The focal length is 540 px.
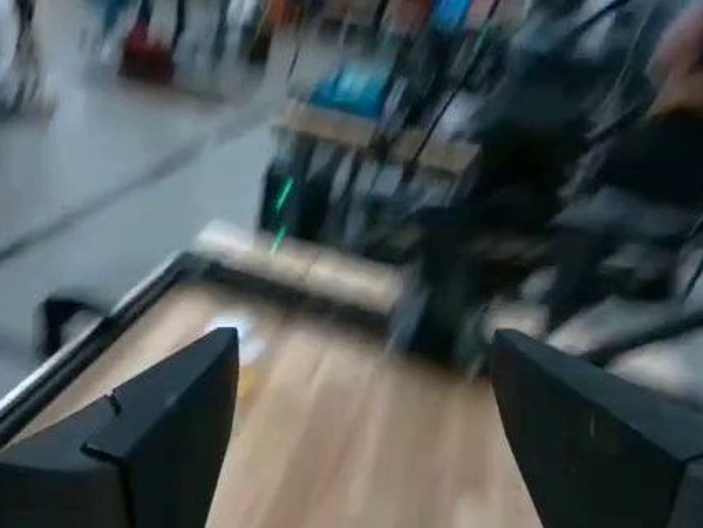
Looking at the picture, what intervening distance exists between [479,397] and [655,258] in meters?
0.393

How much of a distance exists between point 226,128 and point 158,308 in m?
3.850

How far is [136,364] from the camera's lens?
1.958 feet

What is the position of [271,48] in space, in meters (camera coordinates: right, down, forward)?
(-0.775, -2.057, 5.086)

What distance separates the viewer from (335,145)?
66.51 inches

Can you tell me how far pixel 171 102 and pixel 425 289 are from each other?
4.500 m

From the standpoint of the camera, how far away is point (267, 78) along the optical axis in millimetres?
5212

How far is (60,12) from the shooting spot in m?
5.066

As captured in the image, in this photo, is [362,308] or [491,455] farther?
[362,308]

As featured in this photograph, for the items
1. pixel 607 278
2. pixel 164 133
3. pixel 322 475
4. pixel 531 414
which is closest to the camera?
pixel 531 414

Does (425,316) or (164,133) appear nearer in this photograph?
(425,316)

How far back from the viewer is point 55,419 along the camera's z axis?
50.6 centimetres

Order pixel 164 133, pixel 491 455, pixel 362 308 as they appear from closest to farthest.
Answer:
pixel 491 455 → pixel 362 308 → pixel 164 133

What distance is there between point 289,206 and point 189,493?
1979mm

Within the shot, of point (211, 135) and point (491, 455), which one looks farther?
point (211, 135)

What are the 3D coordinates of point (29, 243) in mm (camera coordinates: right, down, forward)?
(-1422, -92, 2287)

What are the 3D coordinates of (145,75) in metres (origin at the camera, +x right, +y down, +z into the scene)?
(-1.987, -1.810, 5.041)

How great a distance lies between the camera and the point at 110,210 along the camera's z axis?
270.5 cm

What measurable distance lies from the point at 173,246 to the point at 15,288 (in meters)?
0.703

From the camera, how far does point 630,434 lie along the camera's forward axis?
6.8 cm

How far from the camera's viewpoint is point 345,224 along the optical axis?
2780 millimetres

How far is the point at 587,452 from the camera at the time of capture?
0.253 ft

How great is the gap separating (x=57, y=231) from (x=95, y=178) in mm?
686
